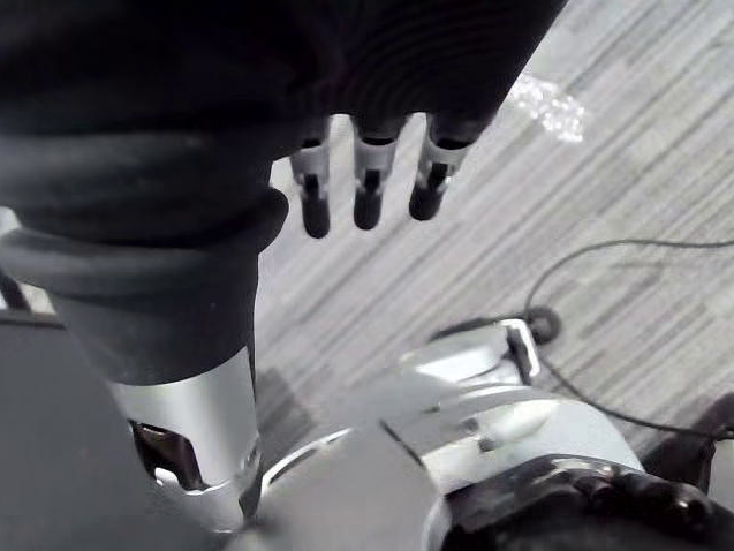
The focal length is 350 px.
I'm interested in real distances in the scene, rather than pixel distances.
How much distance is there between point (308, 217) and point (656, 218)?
1.893 feet

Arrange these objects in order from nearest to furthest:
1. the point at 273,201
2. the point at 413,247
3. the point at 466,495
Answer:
the point at 273,201
the point at 466,495
the point at 413,247

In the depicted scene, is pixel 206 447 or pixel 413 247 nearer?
pixel 206 447

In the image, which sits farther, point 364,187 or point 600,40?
point 600,40

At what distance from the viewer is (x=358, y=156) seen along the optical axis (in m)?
0.12

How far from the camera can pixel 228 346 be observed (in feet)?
0.22

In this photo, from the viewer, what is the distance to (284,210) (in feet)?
0.22

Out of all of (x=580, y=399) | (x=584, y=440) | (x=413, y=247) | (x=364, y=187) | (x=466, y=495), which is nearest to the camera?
(x=364, y=187)

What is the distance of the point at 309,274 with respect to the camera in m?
0.68

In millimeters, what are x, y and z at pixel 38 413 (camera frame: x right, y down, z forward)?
(-284, 119, 287)

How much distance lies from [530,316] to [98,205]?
1.913 feet

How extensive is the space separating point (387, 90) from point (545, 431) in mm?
235

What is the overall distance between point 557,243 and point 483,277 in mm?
119

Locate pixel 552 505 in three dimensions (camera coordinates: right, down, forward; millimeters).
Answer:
(83, 103, 155)

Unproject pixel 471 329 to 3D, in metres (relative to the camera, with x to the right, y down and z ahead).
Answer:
(0.170, 0.087, 0.571)

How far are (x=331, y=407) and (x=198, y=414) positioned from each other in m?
0.59

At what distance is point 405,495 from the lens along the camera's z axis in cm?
19.0

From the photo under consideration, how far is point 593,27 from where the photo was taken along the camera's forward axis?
1.957ft

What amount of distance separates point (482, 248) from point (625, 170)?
0.23 m

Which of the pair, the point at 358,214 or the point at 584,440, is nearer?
the point at 358,214

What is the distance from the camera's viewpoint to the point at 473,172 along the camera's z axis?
615 millimetres

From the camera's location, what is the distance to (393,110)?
0.08 meters

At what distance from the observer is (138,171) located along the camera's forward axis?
0.137ft
